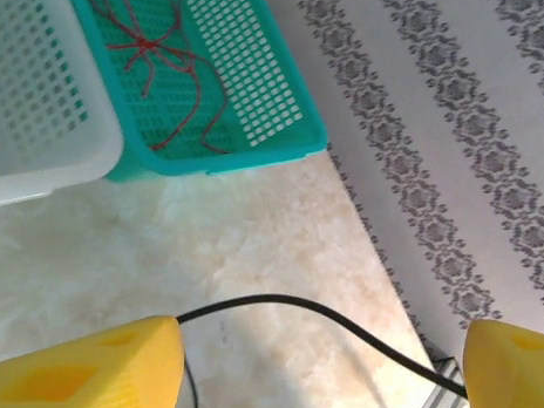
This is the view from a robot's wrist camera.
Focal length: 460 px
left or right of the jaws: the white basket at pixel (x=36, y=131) left
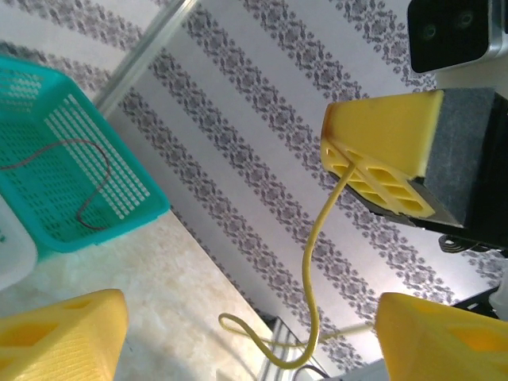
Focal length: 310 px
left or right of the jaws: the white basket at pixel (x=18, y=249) left
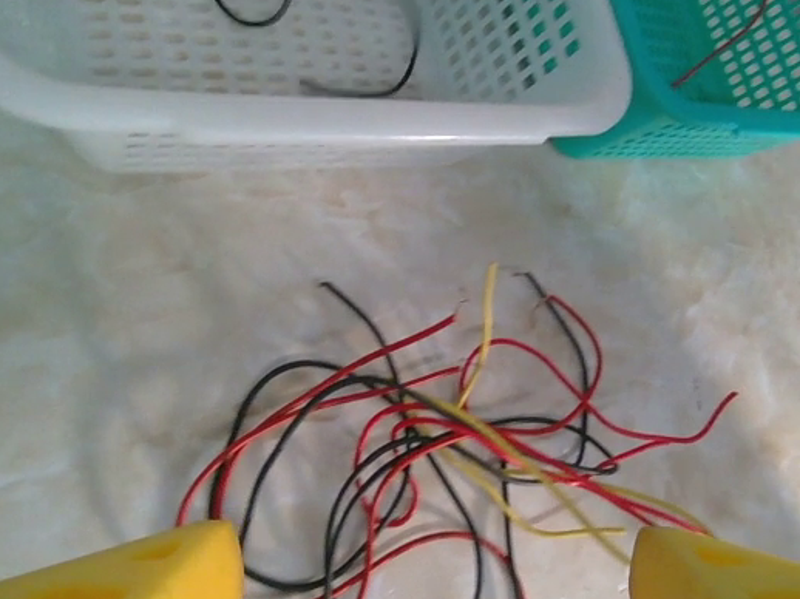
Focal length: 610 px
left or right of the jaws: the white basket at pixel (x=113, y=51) left
